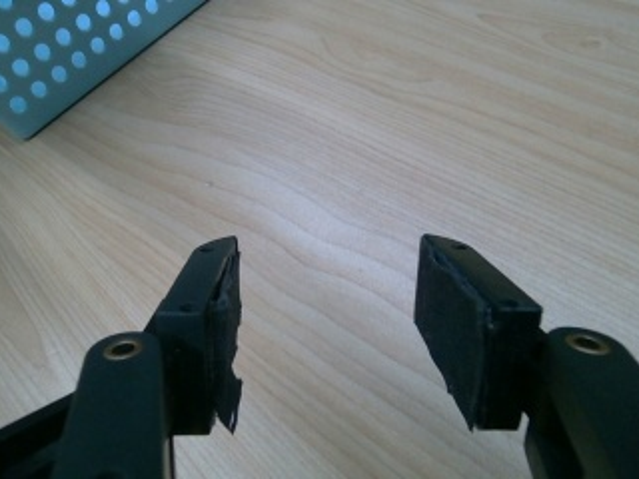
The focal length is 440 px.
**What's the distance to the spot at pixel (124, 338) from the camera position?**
Somewhere near 7 cm.

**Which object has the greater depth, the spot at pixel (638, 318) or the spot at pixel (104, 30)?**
The spot at pixel (104, 30) sits farther back.

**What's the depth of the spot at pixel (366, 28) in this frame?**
About 27 cm.

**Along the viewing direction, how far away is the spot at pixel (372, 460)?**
15 cm from the camera.

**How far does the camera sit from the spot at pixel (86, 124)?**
Maybe 26 cm.

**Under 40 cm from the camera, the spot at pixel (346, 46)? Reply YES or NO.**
YES

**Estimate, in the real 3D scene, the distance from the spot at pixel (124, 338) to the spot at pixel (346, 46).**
Estimated: 24 cm.

